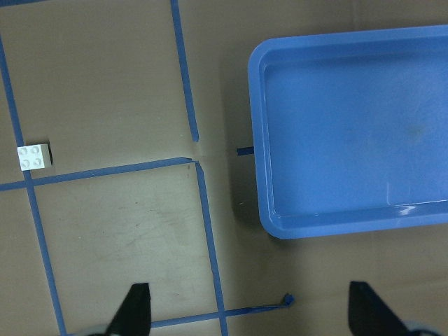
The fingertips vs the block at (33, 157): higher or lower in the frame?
In the frame, the fingertips appear lower than the block at (33, 157).

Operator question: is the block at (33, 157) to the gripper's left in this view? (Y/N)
Y

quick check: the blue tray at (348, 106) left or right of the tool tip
From what I can see, right.

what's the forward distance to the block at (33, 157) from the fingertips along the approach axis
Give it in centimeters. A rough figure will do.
Looks like 30 centimeters.

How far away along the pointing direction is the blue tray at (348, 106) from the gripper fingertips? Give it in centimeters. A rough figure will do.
31 centimeters more.

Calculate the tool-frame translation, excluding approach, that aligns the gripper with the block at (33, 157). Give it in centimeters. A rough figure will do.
Go 28 centimeters left and 4 centimeters up.

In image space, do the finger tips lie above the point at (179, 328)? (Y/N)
Y.

